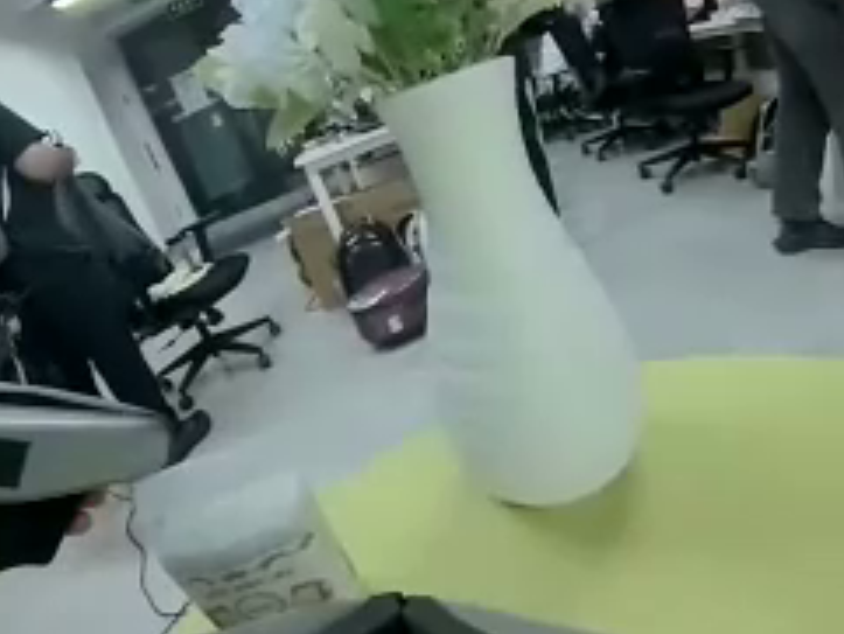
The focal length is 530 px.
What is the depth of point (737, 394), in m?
0.270
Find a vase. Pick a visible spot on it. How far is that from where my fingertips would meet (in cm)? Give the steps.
Where the fingertips would meet: pixel (371, 595), depth ~ 10.7 cm
Vase: pixel (537, 394), depth ~ 21.5 cm
Ahead = object depth - fingertip depth = 21.5 - 10.7 = 10.8 cm
Right of the fingertips ~ 6.2 cm
Down from the fingertips ~ -3.3 cm
Distance = sqrt(ahead**2 + right**2 + down**2) = sqrt(10.8**2 + 6.2**2 + (-3.3)**2) = 12.9 cm
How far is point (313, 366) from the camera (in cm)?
212.1
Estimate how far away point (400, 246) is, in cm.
229.5
